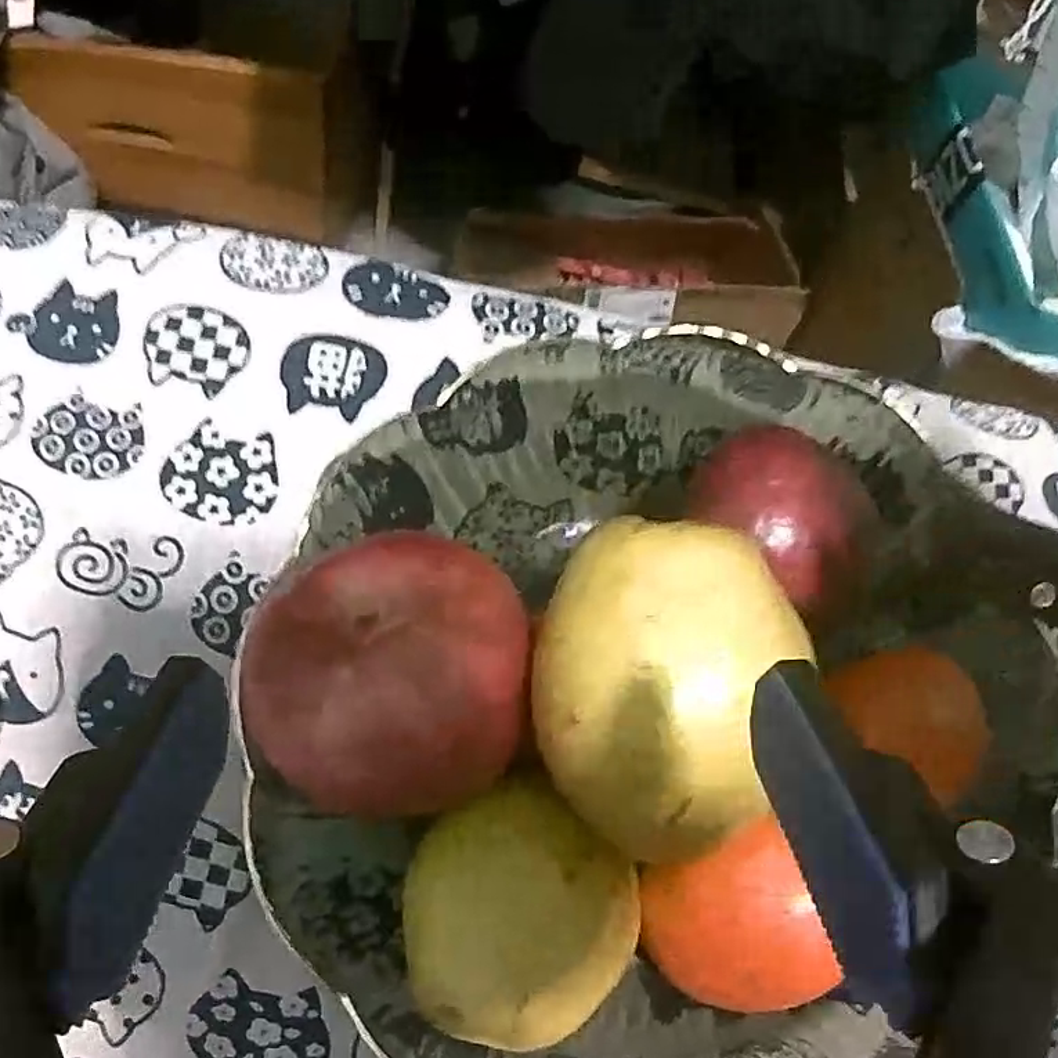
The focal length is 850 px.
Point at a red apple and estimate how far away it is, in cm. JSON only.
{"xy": [386, 660], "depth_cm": 17.9}
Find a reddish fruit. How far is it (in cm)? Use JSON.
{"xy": [732, 923], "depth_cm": 18.0}
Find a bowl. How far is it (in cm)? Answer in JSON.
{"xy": [562, 436], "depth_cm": 29.8}
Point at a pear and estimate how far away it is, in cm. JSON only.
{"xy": [670, 617], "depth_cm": 16.9}
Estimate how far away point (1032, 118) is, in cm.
45.1
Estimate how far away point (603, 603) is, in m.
0.175
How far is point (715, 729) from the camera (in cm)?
16.1
